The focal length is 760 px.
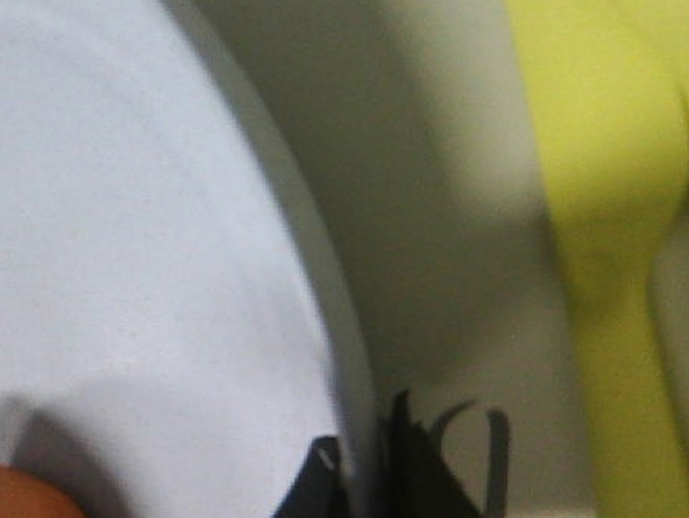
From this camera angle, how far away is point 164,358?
5.99 inches

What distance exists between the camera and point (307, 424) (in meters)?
0.134

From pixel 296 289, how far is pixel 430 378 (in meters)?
0.030

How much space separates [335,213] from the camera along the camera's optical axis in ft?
0.470

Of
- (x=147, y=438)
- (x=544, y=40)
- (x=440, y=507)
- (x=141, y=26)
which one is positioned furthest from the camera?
(x=147, y=438)

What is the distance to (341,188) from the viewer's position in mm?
142

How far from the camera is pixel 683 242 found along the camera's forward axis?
0.355 ft

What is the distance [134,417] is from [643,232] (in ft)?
0.354

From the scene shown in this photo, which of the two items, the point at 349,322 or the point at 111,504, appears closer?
the point at 349,322

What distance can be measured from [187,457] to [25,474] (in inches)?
1.91

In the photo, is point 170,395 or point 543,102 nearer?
point 543,102

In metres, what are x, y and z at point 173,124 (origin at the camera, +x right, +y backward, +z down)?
(-0.031, -0.138, -0.024)

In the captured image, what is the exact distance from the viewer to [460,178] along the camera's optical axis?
0.424 ft

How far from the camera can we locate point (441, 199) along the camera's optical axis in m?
0.132

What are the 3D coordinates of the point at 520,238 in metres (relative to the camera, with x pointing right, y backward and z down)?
(0.029, -0.125, -0.003)

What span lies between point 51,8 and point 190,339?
0.220 feet

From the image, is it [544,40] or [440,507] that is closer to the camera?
[440,507]

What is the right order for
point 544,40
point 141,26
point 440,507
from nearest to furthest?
1. point 440,507
2. point 544,40
3. point 141,26

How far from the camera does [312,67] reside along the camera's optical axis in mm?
143

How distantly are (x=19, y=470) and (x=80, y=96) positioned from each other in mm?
88

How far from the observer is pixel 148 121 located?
0.460 feet

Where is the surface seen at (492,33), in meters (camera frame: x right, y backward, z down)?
(0.024, -0.124, -0.036)

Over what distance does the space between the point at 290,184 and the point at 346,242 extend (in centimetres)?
1.5
